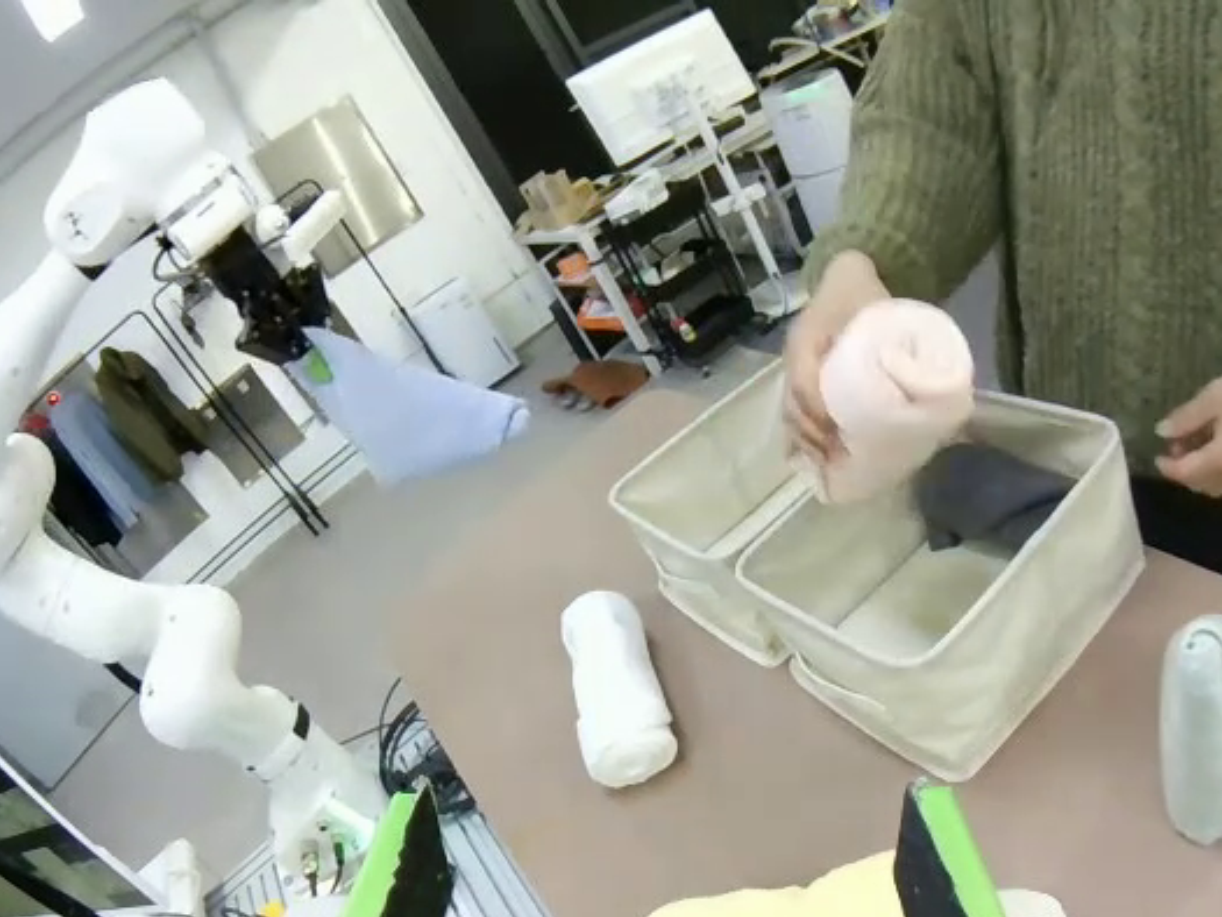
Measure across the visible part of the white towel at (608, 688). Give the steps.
Physical size ≈ 7.7 cm
Edge pixels: (575, 697), (657, 677)
Size in the image = √((657 − 575)² + (697 − 677)²) = 84 px
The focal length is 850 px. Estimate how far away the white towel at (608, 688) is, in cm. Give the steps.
Distance = focal length × physical size ÷ size in the image = 850 × 7.7 ÷ 84 = 77.9 cm
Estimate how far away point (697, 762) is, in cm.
75.2
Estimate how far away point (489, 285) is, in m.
4.42
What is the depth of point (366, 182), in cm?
389.1
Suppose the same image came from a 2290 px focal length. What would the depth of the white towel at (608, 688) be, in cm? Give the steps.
Distance = focal length × physical size ÷ size in the image = 2290 × 7.7 ÷ 84 = 209.9 cm
